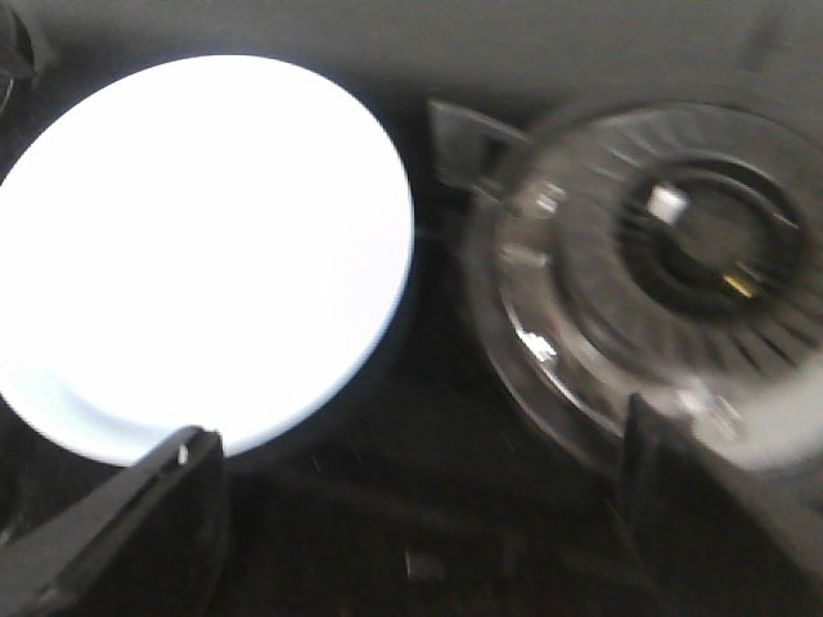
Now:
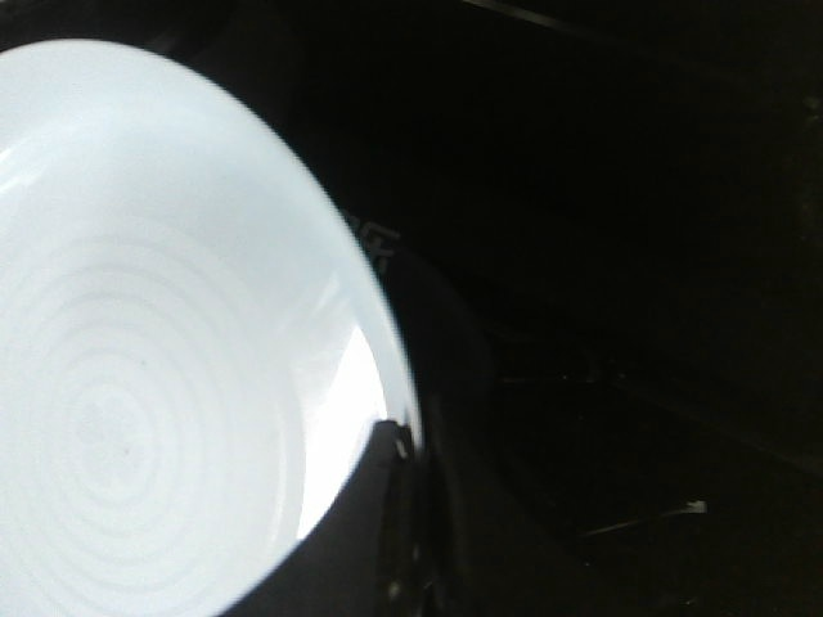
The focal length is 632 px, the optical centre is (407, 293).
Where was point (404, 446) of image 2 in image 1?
on the gripper
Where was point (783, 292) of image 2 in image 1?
[462, 381]
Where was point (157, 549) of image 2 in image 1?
out of view
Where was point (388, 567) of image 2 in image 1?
on the gripper
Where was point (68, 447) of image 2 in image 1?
out of view
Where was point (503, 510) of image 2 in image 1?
on the gripper
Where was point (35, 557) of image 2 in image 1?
out of view
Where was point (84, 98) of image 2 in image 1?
out of view
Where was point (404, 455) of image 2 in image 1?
on the gripper
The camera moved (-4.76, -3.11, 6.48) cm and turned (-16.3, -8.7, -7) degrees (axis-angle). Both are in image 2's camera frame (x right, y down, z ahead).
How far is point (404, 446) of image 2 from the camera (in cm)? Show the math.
Match in image 1: it moves with the camera, so can't triangulate
Depth by eye ≈ 10.0 cm
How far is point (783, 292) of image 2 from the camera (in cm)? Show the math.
Match in image 1: (462, 381)
Lens distortion: small
Without the rotation = (462, 381) rotated by (16.3, 8.7, 7) degrees = (561, 212)
Parallax in x = 561 - 783 = -222 px
Pixels from centre = 561 - 407 = 154 px
Depth = (focal length · move right - pixels from centre · move ahead) / parallax = (632 · (-4.76) - 154 · 6.48) / (-222) = (-3008.32 - 997.92) / (-222) = -4006.24 / (-222) = 18.0 cm
